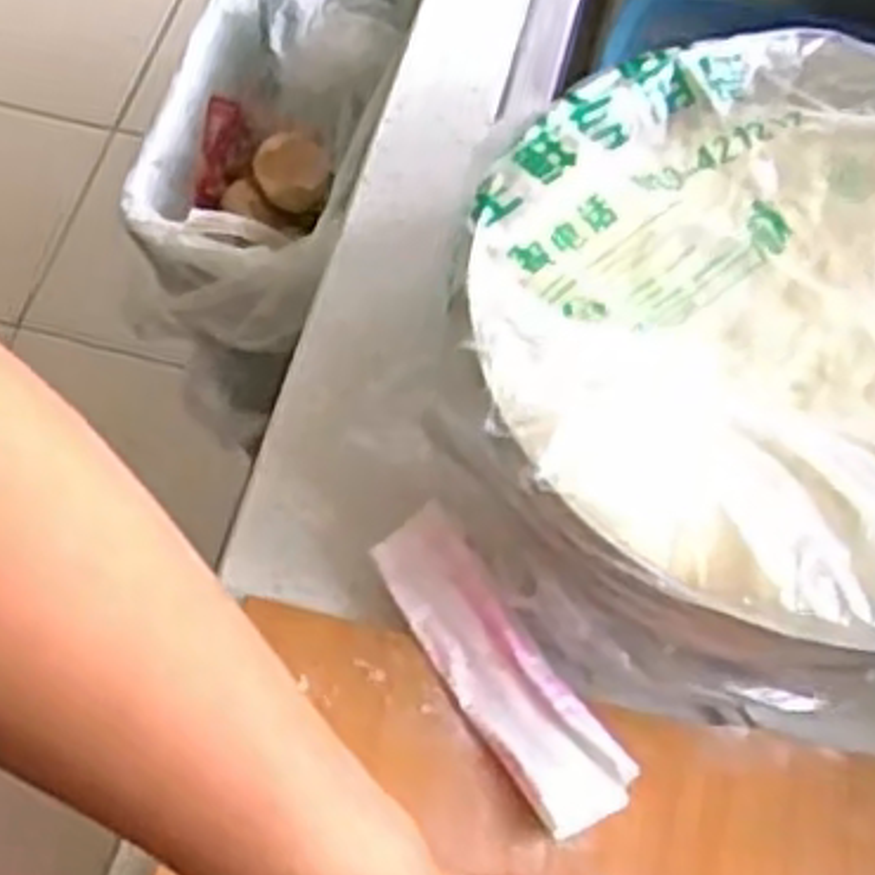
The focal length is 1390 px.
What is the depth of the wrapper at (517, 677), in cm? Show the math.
Edge pixels: (391, 533), (610, 818)
Actual size ≈ 13.6 cm
Size in the image = √((610 − 391)² + (818 − 533)²) = 359 px
Depth = focal length × actual size ÷ size in the image = 1390 × 13.6 ÷ 359 = 52.7 cm
